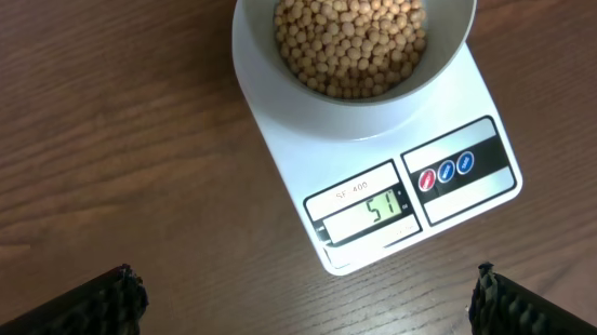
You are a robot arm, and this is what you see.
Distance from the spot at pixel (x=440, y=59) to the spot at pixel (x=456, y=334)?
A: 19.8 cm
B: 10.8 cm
A
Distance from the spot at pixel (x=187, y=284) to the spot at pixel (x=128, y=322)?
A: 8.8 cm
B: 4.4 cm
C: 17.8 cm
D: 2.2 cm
C
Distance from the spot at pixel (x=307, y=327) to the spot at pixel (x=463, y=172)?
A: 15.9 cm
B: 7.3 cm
A
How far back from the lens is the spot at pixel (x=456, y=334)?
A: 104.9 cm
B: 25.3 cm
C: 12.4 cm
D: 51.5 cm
B
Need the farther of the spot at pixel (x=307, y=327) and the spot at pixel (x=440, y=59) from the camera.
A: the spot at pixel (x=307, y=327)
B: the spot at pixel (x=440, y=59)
A
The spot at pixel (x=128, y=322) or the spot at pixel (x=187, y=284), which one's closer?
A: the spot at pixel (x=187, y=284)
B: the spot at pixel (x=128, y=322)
B
